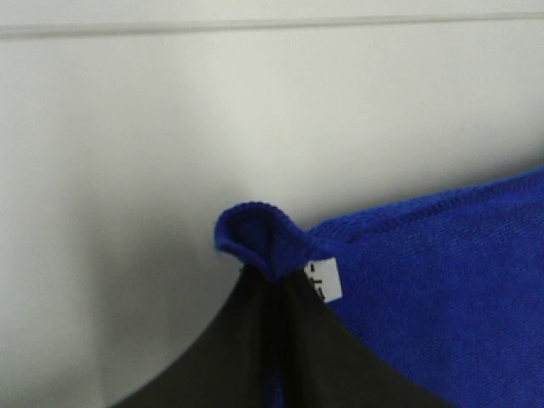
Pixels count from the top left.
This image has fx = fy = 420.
Could you estimate how far pixel (439, 60) is from the camera?
=> 213 mm.
From where the camera sits, does pixel (307, 19) lie nearer than pixel (183, 216)?
=> Nope.
What's the range from the camera to pixel (374, 266)?
=> 155 mm.
Find out if pixel (488, 371) is farther than 300 mm from the camera
=> Nope.
Which of the two, pixel (355, 167) or pixel (150, 153), is further from the camera?
=> Pixel (355, 167).
